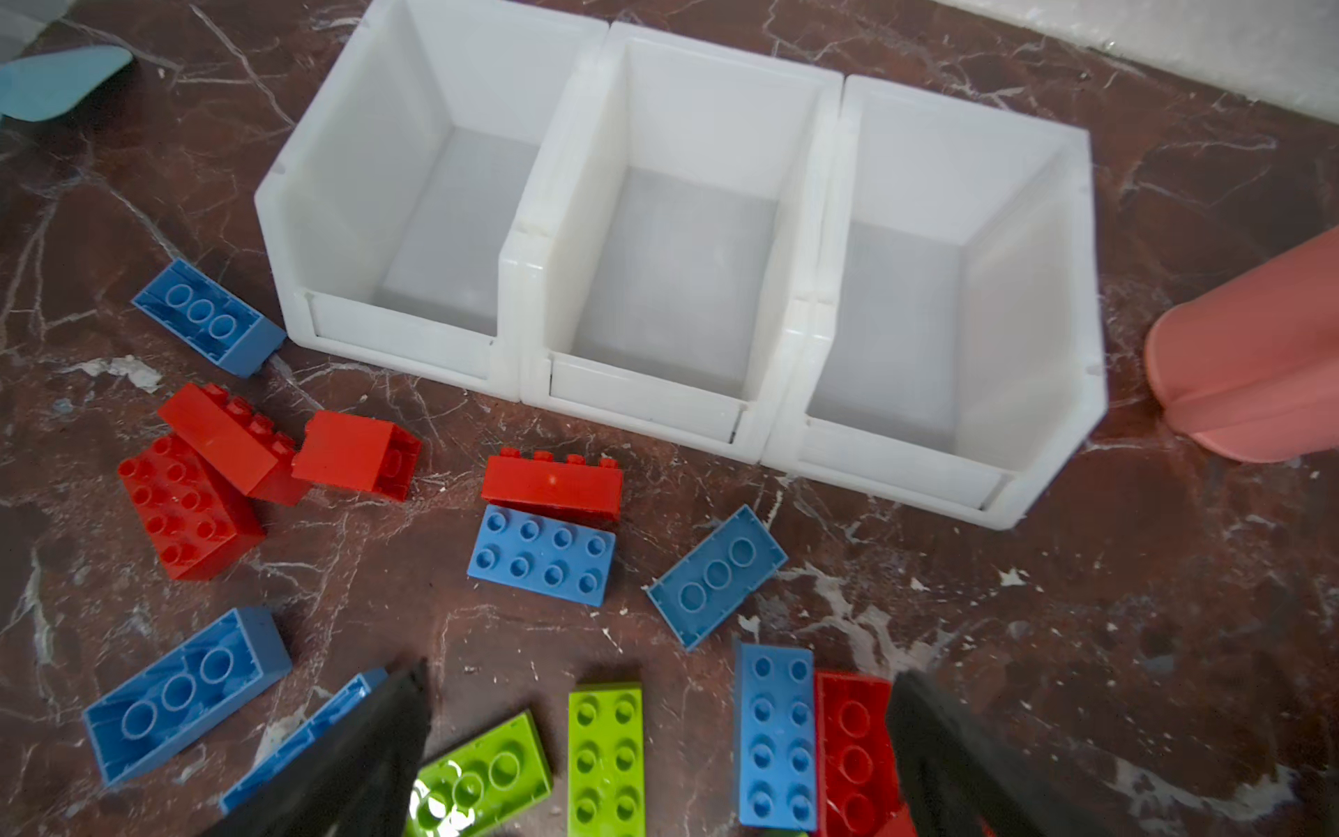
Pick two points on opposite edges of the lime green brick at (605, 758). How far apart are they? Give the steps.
Real size ≈ 3.1 cm
Endpoints: (569, 758), (644, 758)
Size in the image = 644 − 569 = 75 px
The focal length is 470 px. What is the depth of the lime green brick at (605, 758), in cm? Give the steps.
Depth = focal length × real size ÷ size in the image = 470 × 3.1 ÷ 75 = 19.4 cm
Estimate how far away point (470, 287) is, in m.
0.282
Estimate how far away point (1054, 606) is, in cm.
24.0
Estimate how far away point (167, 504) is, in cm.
22.5
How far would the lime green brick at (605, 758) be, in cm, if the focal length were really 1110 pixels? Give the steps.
Depth = focal length × real size ÷ size in the image = 1110 × 3.1 ÷ 75 = 45.9 cm
